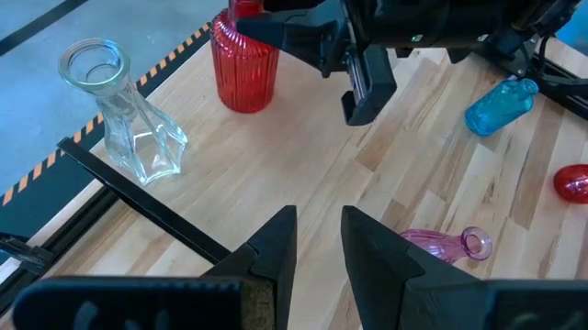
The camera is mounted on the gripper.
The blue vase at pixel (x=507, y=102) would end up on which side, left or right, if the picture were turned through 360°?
Right.
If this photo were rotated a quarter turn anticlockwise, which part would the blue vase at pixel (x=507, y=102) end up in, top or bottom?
Top.
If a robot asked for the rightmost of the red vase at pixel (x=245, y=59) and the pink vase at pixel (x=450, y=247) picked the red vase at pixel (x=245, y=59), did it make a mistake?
Yes.
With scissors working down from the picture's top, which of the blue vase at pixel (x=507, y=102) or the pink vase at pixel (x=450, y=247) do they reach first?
The blue vase.
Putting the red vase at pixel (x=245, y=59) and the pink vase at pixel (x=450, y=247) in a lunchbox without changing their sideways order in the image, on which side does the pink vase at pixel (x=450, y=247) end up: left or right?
Right.
